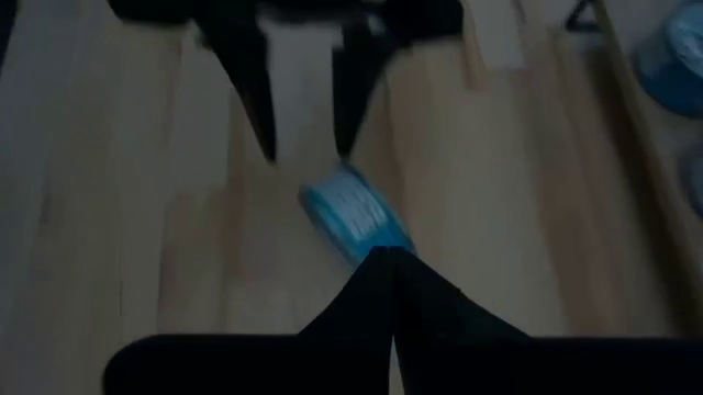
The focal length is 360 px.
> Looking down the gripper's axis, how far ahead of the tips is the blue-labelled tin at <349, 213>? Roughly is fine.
8 cm
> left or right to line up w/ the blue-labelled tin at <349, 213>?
left
